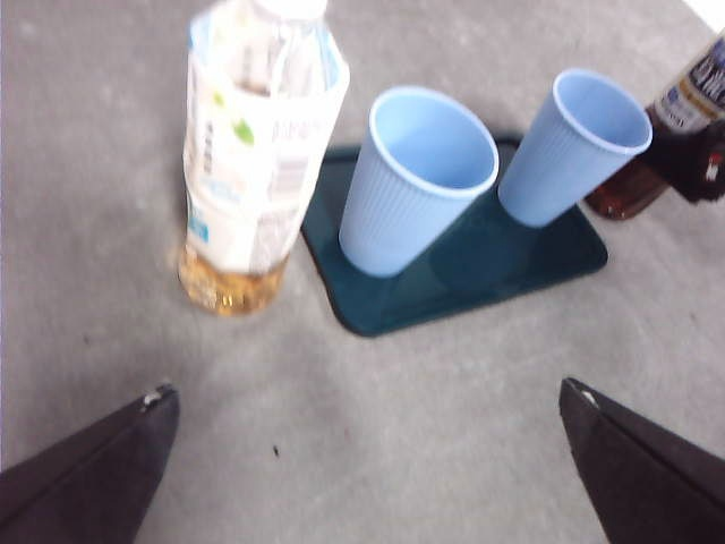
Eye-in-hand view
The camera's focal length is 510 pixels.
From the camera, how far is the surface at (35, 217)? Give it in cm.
Approximately 32.6cm.
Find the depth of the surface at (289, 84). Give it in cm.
Approximately 21.2cm.
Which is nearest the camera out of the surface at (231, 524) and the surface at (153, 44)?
The surface at (231, 524).
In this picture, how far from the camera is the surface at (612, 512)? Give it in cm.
Approximately 10.0cm.
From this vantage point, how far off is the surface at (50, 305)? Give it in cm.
Approximately 30.3cm.
